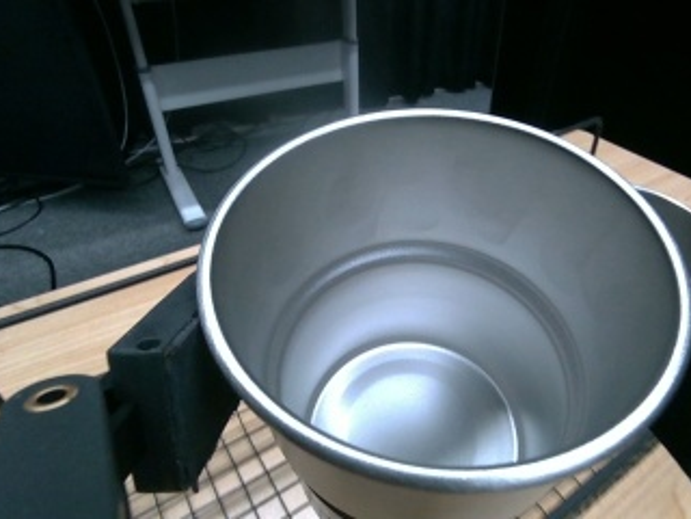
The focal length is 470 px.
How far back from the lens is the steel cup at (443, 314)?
12.7 cm
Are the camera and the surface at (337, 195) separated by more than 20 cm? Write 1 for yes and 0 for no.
0
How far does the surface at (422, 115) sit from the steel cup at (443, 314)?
6.1 cm
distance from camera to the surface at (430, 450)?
11.1 cm
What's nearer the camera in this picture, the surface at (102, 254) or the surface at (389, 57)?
The surface at (102, 254)
